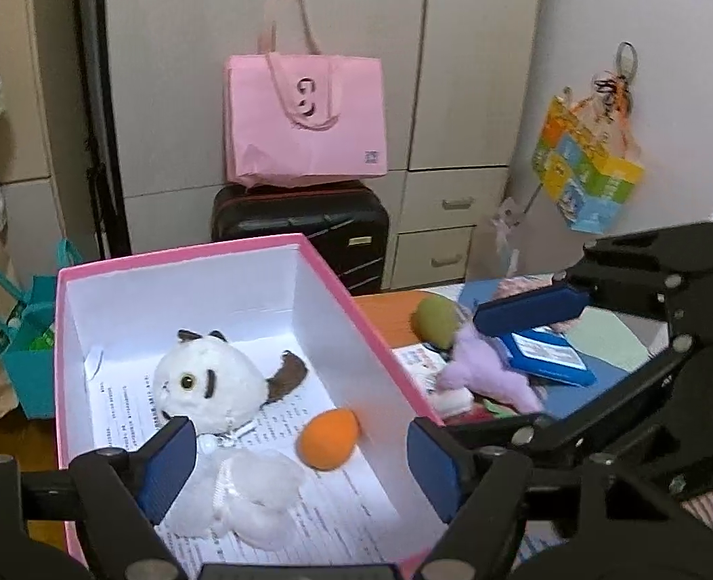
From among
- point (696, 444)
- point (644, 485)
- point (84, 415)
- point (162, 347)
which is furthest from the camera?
point (162, 347)

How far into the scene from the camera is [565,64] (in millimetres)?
1121

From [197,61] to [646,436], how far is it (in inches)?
40.31

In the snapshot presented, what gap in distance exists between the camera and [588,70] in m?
1.050

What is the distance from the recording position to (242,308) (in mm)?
438

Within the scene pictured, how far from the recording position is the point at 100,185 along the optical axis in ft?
3.677

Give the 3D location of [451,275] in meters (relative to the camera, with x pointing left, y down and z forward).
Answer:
(-0.296, -0.046, 1.550)

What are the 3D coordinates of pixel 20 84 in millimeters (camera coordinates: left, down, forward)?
(723, -468, 867)

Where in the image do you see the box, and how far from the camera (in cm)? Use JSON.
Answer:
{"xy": [334, 325], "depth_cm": 38.5}

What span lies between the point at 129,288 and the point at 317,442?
0.192 m

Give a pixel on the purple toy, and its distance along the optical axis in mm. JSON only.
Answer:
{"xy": [483, 368], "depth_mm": 420}

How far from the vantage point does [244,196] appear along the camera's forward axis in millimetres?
1003

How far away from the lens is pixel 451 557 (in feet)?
0.209

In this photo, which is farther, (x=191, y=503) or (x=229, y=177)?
(x=229, y=177)

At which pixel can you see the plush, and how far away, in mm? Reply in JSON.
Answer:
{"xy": [209, 384], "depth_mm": 335}

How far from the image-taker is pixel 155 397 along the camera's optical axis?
1.109 ft

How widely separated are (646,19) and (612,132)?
10.89 inches

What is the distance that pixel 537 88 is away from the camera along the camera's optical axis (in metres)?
1.242

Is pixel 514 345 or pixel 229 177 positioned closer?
pixel 514 345

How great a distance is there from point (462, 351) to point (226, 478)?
23.4cm
